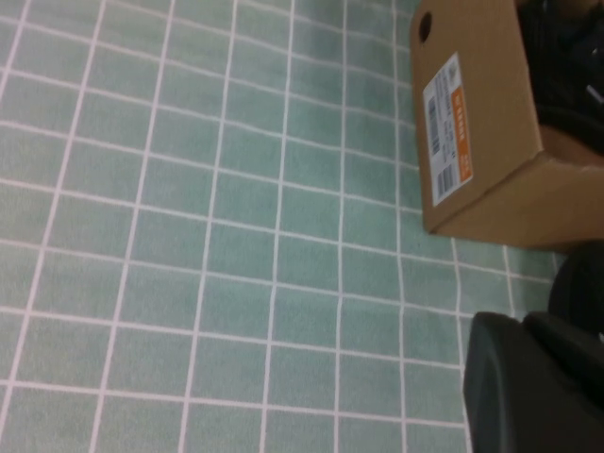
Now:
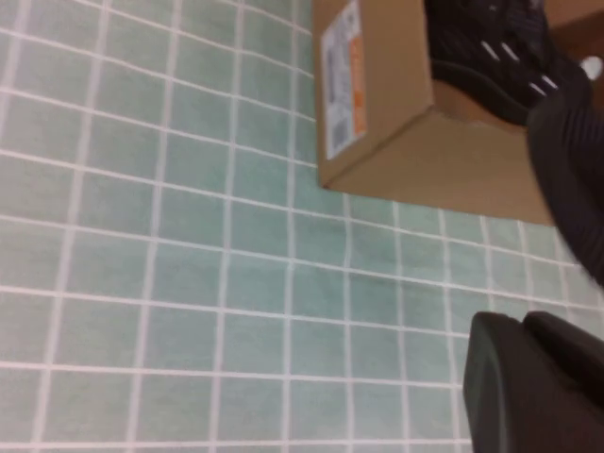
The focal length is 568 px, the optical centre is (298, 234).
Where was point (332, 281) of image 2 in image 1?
[443, 325]
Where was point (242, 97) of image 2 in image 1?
[349, 150]
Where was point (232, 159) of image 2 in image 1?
[343, 208]
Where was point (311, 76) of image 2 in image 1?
[413, 127]
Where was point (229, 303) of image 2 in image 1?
[344, 345]
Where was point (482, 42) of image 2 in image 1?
[587, 87]
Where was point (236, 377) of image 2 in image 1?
[353, 417]
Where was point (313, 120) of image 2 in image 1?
[417, 168]
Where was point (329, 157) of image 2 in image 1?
[435, 203]
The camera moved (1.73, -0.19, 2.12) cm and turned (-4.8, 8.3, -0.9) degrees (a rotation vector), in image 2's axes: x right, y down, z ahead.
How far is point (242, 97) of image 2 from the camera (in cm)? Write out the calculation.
Same point in image 1: (349, 150)
Lens distortion: small
Corrected for the turn = (349, 150) rotated by (4.8, -8.3, 0.9) degrees = (268, 101)
Parallax in x = 268 − 242 = 26 px
Pixels from centre = 268 − 298 = -30 px
Depth = (focal length × move right − pixels from centre × move ahead) / parallax = (568 × 1.73 − (-30) × 2.12) / 26 = (982.64 − (-63.6)) / 26 = 1046.24 / 26 = 40.2 cm
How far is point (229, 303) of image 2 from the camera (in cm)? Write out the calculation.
Same point in image 1: (344, 345)
Lens distortion: small
Corrected for the turn = (344, 345) rotated by (4.8, -8.3, 0.9) degrees = (260, 296)
Parallax in x = 260 − 229 = 31 px
Pixels from centre = 260 − 298 = -38 px
Depth = (focal length × move right − pixels from centre × move ahead) / parallax = (568 × 1.73 − (-38) × 2.12) / 31 = (982.64 − (-80.56)) / 31 = 1063.2 / 31 = 34.3 cm
